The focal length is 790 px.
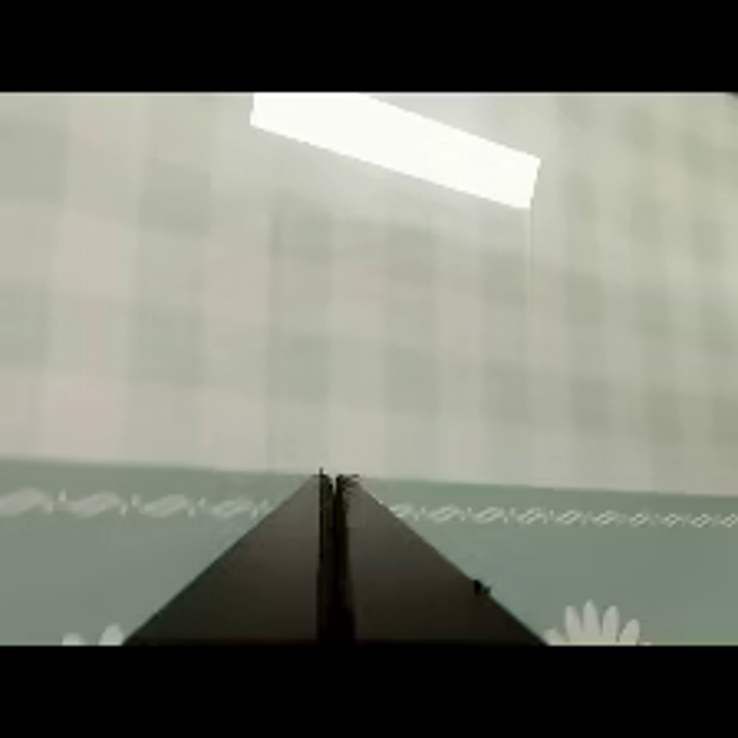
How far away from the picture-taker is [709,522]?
587 mm

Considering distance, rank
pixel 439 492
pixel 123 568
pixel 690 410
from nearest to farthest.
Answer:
pixel 123 568
pixel 439 492
pixel 690 410

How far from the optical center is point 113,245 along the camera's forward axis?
395 millimetres

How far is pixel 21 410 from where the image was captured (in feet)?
1.172

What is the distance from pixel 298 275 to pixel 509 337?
157mm

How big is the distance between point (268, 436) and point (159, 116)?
181 millimetres

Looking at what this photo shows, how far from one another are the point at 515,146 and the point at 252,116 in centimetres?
20.5

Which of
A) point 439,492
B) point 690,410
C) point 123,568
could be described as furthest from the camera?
point 690,410

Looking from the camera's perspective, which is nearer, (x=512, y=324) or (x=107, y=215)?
(x=107, y=215)

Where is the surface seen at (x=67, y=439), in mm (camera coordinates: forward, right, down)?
(366, -128, 27)

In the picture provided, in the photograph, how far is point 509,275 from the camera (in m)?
0.531

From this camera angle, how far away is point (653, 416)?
580mm

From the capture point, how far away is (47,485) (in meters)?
0.358

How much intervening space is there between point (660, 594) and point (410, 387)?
0.238m

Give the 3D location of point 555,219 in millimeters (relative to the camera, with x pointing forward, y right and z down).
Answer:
(564, 150, -116)

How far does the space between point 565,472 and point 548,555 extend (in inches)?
2.24

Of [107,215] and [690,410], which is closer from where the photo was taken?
[107,215]

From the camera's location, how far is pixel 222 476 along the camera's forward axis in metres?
0.403

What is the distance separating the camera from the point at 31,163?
38.3 centimetres

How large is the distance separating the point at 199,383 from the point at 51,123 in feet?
0.486

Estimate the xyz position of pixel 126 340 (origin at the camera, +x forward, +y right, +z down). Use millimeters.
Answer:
(388, -106, -20)

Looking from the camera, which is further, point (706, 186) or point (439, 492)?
point (706, 186)

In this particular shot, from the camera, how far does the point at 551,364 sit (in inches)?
21.14
